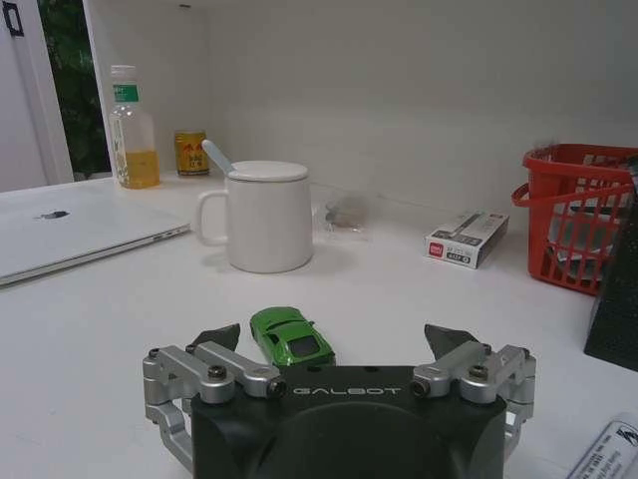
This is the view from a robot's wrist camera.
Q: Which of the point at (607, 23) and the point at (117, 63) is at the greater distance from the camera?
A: point at (117, 63)
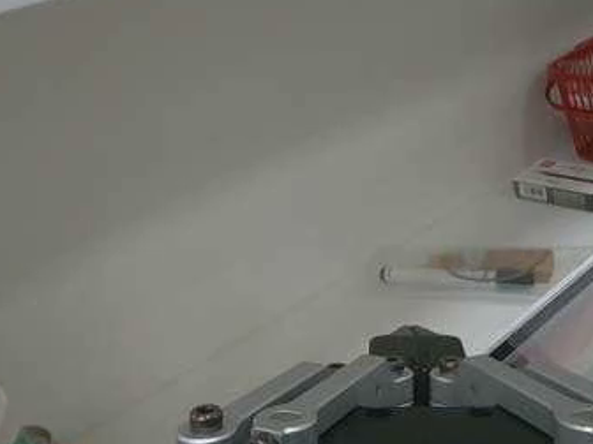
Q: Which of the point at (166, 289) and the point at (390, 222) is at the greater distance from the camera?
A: point at (390, 222)
